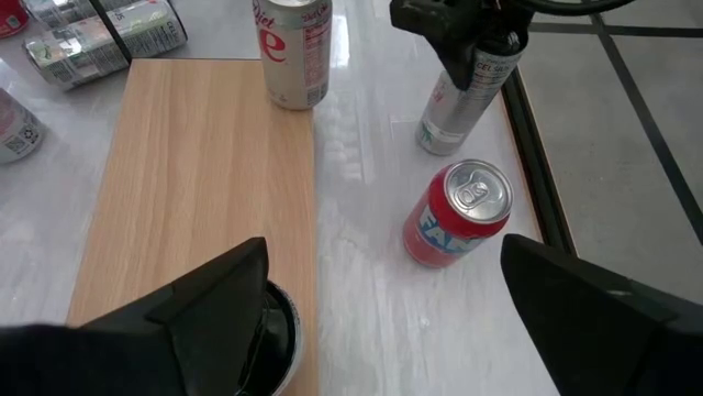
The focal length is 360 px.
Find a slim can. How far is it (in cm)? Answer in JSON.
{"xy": [293, 21], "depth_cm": 27.5}
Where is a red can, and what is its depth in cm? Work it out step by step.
Position in the image: (459, 215)
Edges: (429, 187), (482, 240)
Apparent span = √((482 − 429)² + (240 − 187)²) = 75 px
Real span ≈ 5.7 cm
Distance = focal length × real span ÷ apparent span = 360 × 5.7 ÷ 75 = 27.4 cm
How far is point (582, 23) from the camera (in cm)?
186.1
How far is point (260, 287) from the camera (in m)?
0.098
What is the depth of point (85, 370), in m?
0.041
